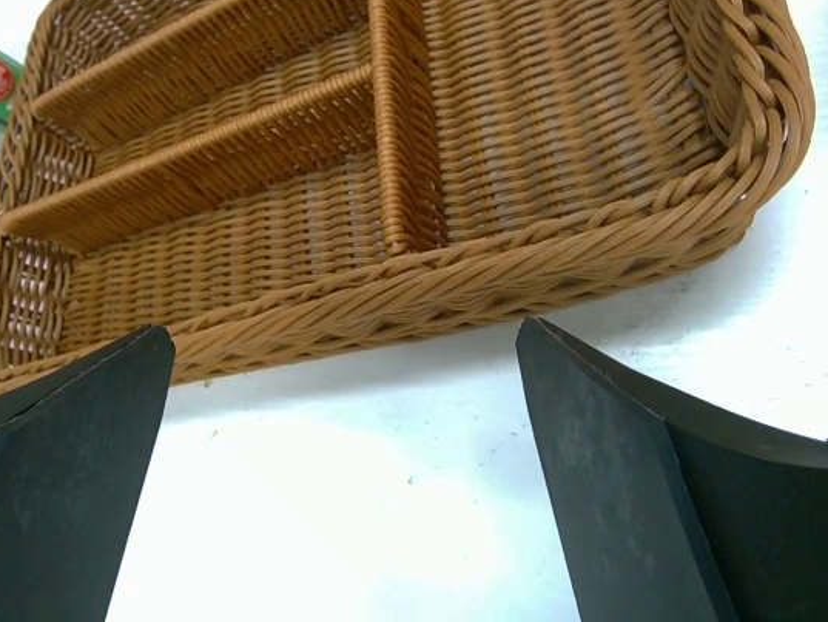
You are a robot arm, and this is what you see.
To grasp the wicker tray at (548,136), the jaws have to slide right.
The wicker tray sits 25.1 centimeters from the camera.
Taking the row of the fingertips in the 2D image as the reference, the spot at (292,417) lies below it.
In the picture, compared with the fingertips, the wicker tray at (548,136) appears higher.
